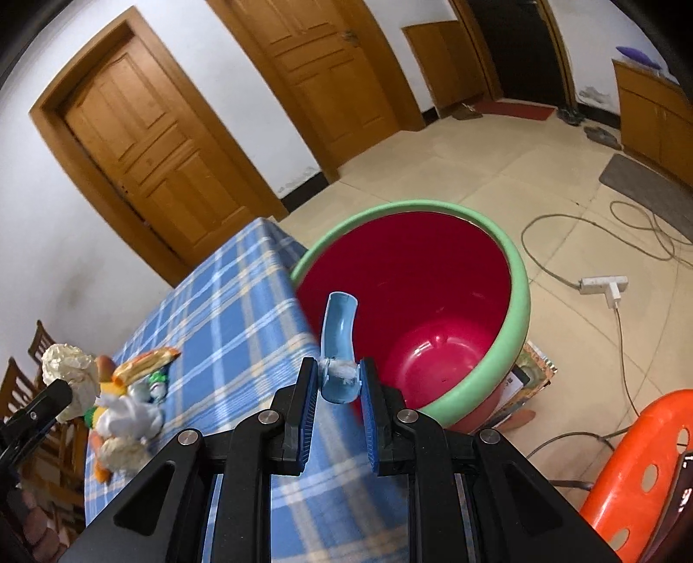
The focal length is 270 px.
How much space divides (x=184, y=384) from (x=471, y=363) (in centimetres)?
38.1

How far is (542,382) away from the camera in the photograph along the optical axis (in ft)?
0.98

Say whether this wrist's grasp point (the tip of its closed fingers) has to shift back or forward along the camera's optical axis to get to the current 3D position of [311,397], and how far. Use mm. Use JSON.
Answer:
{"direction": "back", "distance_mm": 32}

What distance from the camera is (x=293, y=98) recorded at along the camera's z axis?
52.36 inches

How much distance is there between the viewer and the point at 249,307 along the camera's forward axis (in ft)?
0.86

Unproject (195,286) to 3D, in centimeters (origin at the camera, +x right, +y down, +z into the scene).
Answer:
(-22.8, -1.6, 37.9)

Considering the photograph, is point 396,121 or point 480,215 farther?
point 396,121

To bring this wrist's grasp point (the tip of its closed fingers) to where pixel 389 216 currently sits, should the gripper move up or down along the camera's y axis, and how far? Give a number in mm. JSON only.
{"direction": "up", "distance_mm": 127}

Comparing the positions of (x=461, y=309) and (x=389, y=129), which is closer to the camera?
(x=461, y=309)

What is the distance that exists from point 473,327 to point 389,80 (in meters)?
2.10

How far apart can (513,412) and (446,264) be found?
24.2 centimetres

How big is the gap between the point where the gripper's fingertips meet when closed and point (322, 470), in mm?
63

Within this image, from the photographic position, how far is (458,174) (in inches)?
47.20

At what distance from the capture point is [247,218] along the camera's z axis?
1.86m

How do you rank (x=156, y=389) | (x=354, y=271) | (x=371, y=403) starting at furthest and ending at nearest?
1. (x=354, y=271)
2. (x=156, y=389)
3. (x=371, y=403)

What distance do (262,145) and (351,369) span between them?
1.71 metres

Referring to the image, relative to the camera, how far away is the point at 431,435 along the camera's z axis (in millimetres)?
69

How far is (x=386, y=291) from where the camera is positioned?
36.9 centimetres

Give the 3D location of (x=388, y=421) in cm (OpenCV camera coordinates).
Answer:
(1.5, 3.9, 7.8)

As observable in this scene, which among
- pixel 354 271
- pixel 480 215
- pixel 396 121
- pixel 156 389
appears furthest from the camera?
pixel 396 121

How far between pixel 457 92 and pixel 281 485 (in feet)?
8.72

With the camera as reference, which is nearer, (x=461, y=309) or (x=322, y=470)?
(x=322, y=470)

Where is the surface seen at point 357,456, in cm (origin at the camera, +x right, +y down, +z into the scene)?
(0.9, 8.7, 12.7)

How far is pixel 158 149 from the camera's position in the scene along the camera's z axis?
1.31 m

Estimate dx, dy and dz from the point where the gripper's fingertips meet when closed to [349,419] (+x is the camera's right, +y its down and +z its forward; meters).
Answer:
(0.004, 0.036, 0.018)

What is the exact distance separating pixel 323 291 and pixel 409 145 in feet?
5.90

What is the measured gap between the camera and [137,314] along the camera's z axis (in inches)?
63.32
